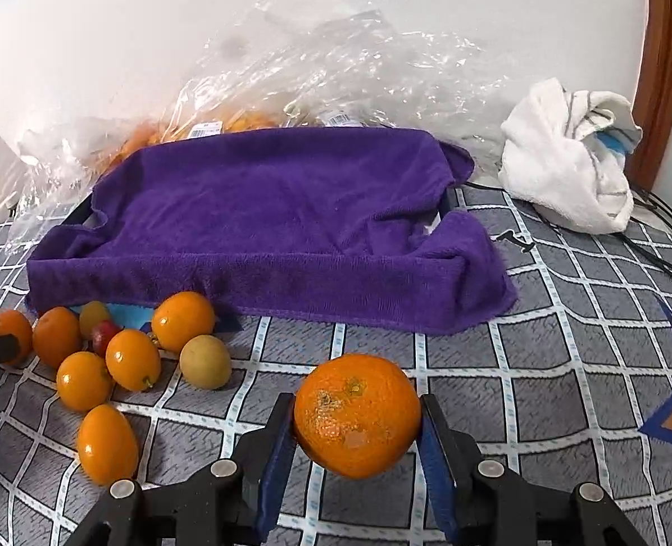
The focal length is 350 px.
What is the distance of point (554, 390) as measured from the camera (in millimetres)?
138

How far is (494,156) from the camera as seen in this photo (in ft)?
1.13

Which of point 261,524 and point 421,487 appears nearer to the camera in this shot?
point 261,524

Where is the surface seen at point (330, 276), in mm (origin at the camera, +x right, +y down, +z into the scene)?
(-3, 2, 175)

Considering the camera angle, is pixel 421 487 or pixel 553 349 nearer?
pixel 421 487

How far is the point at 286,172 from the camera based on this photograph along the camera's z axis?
321 mm

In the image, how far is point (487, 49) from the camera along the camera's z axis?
1.227ft

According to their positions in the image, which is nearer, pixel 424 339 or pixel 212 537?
pixel 212 537

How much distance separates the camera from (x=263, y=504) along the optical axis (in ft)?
0.20

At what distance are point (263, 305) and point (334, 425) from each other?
0.351 ft

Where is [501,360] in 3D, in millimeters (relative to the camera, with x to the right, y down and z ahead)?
(84, 43, 158)

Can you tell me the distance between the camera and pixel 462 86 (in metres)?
0.36

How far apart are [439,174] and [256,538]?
24.6cm

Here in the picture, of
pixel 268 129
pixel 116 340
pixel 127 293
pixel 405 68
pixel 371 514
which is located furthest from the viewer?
pixel 405 68

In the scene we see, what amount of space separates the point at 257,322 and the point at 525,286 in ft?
0.53

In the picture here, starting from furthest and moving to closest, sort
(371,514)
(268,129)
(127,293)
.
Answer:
(268,129), (127,293), (371,514)

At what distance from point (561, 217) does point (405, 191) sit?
0.13 metres

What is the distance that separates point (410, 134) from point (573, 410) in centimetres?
26.9

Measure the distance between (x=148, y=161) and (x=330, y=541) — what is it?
397 millimetres

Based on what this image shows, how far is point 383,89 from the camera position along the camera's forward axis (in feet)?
1.22

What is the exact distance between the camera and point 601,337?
0.16m

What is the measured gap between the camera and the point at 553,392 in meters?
0.14

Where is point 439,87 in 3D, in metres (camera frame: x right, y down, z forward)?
(0.120, -0.231, 0.368)
